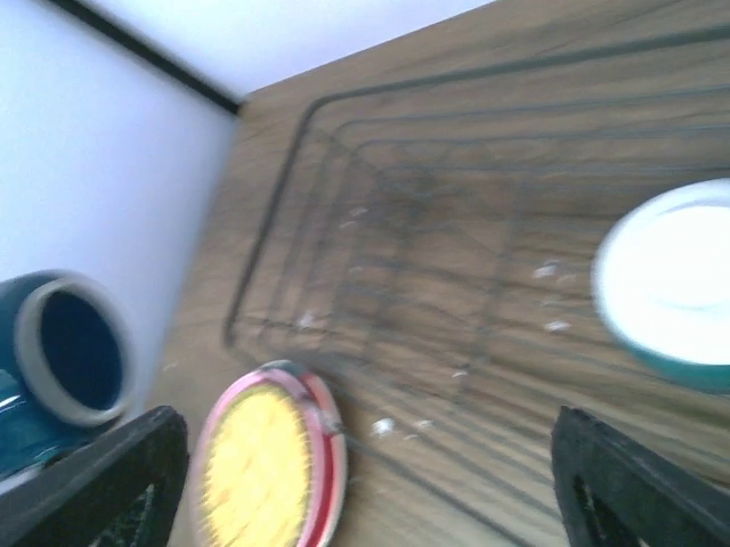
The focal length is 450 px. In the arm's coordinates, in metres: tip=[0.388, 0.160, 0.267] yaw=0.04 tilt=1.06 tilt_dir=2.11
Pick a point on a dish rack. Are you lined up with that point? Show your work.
Dish rack: at (445, 205)
Where the gripper would land if lowered vertically: (638, 463)
Error right in the image ≈ -0.113 m
Error up in the image ≈ 0.231 m
Image right, in the arm's axes = (cos(yaw), sin(yaw)) = (cos(0.04), sin(0.04)) = (0.999, 0.040)
Image up, in the arm's axes = (-sin(yaw), cos(yaw)) = (-0.040, 0.999)
Move = error right × image right + error up × image up = -0.113 × (0.999, 0.040) + 0.231 × (-0.040, 0.999) = (-0.122, 0.226) m
Target = tip + move = (0.388, 0.160) + (-0.122, 0.226) = (0.266, 0.386) m
Distance to move = √((-0.122)² + 0.226²) = 0.257 m
Lined up (within 0.02 m)? 0.257 ≥ 0.02, so no
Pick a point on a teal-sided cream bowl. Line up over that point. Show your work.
Teal-sided cream bowl: at (659, 276)
Where the gripper would land if lowered vertically: (638, 463)
Error right in the image ≈ 0.045 m
Error up in the image ≈ 0.082 m
Image right, in the arm's axes = (cos(yaw), sin(yaw)) = (cos(0.04), sin(0.04)) = (0.999, 0.040)
Image up, in the arm's axes = (-sin(yaw), cos(yaw)) = (-0.040, 0.999)
Move = error right × image right + error up × image up = 0.045 × (0.999, 0.040) + 0.082 × (-0.040, 0.999) = (0.042, 0.084) m
Target = tip + move = (0.388, 0.160) + (0.042, 0.084) = (0.430, 0.244) m
Distance to move = √(0.042² + 0.084²) = 0.094 m
Already lined up (within 0.02 m)? 0.094 ≥ 0.02, so no
